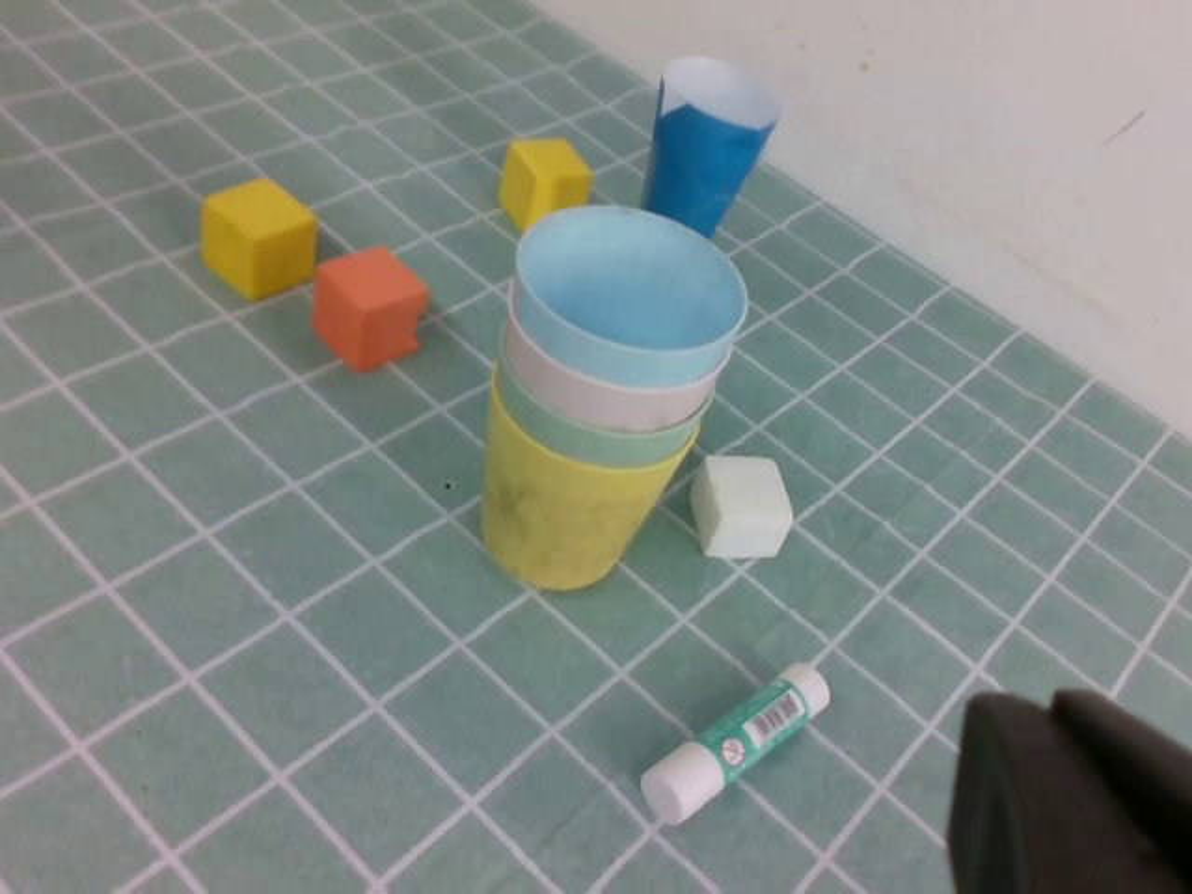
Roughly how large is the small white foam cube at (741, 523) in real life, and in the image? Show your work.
Real span ≈ 4.7 cm
Edge pixels: (741, 457), (741, 559)
Apparent span = 559 - 457 = 102 px
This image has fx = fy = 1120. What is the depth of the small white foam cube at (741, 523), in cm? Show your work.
Distance from the camera = focal length × real span / apparent span = 1120 × 4.7 / 102 = 51.6 cm
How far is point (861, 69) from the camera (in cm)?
69.1
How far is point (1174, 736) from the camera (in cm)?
50.6
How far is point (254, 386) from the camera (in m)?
0.515
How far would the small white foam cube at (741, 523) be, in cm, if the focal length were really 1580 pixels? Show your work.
Distance from the camera = focal length × real span / apparent span = 1580 × 4.7 / 102 = 72.8 cm
